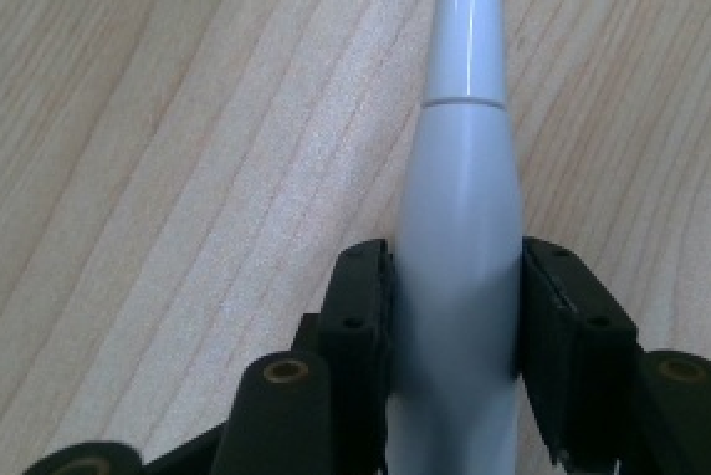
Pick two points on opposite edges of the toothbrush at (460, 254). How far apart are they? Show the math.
Physical span ~ 2.1 cm
Opposite edges: (393, 252), (520, 256)
Span in pixels = sqrt((520 - 393)**2 + (256 - 252)**2) = 127 px
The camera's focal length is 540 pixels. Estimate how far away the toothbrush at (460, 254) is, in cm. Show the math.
Depth = focal length * physical span / span in pixels = 540 * 2.1 / 127 = 8.9 cm
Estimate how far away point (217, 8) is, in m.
0.111
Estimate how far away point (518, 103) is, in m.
0.113
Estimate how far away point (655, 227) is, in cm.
11.4
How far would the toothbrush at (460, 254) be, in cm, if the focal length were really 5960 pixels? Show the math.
Depth = focal length * physical span / span in pixels = 5960 * 2.1 / 127 = 98.6 cm
